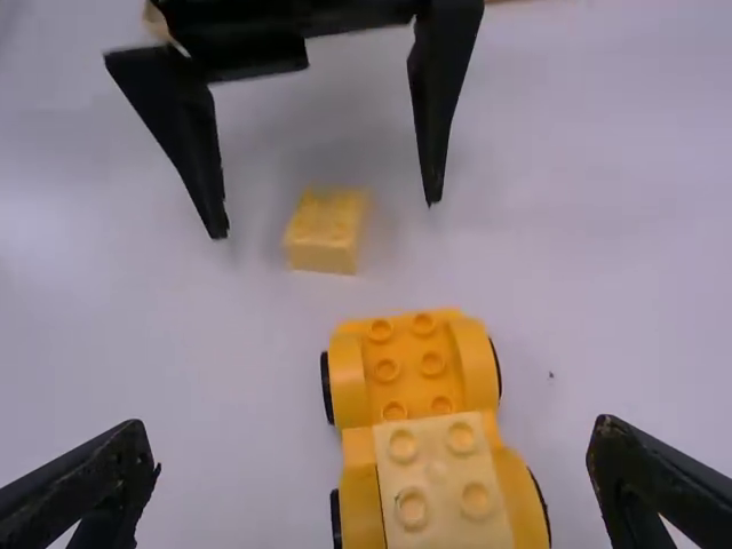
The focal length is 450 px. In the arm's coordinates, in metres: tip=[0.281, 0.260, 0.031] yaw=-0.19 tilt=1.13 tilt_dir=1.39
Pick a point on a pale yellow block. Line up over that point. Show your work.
Pale yellow block: pixel (445, 498)
Spot straight below the gripper: (374, 480)
Gap right in the picture ≈ 0.018 m
Gap up in the picture ≈ -0.005 m
Picture right, in the arm's axes = (cos(yaw), sin(yaw)) = (cos(-0.19), sin(-0.19)) = (0.982, -0.189)
Picture up, in the arm's axes = (-sin(yaw), cos(yaw)) = (0.189, 0.982)
Move = gap right * picture right + gap up * picture up = 0.018 * (0.982, -0.189) + (-0.005) * (0.189, 0.982) = (0.017, -0.008) m
New position = tip + move = (0.281, 0.260) + (0.017, -0.008) = (0.298, 0.252) m
Distance to move = sqrt(0.017^2 + (-0.008)^2) = 0.019 m
Lined up before moving (within 0.02 m)? 0.019 < 0.02, so yes
